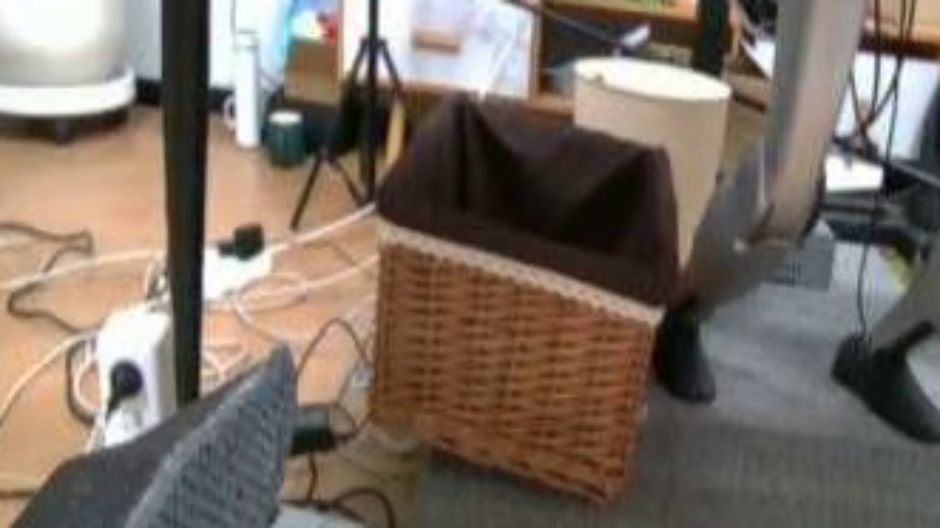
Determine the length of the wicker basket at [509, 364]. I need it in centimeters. About 28.6 cm, I think.
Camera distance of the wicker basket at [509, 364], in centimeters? 96.7 cm, roughly.
